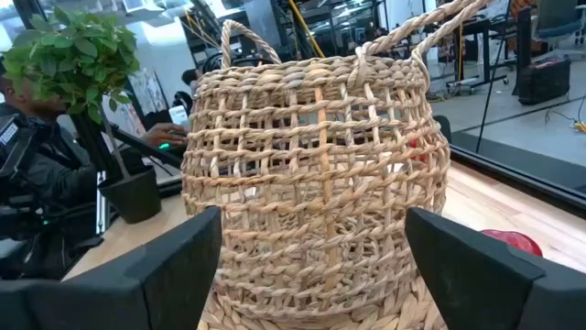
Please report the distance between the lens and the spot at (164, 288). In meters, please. 0.065 m.
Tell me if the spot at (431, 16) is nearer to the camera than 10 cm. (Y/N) N.
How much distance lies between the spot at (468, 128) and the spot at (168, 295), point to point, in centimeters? 356.6 cm.
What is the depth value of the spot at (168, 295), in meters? 0.067 m.
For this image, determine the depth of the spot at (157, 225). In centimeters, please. 61.1 cm.
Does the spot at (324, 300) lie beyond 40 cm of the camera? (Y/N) N.
